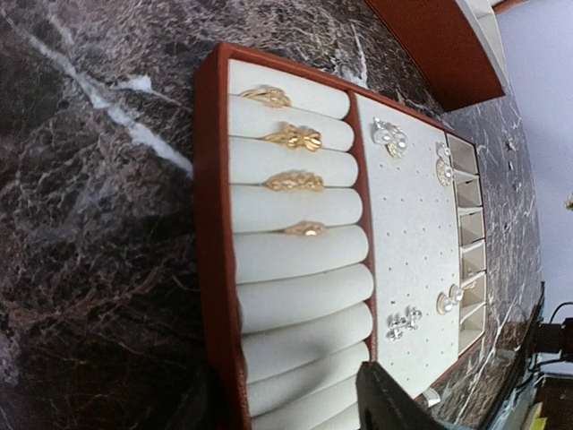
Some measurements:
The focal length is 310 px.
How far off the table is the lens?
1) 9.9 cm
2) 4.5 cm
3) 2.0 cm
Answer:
1
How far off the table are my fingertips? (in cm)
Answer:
1.9 cm
